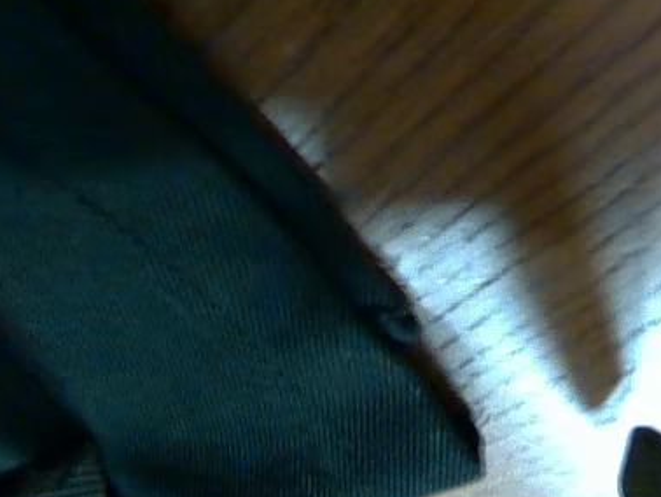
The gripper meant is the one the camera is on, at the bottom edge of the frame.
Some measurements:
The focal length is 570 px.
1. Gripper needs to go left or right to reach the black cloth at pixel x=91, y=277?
left
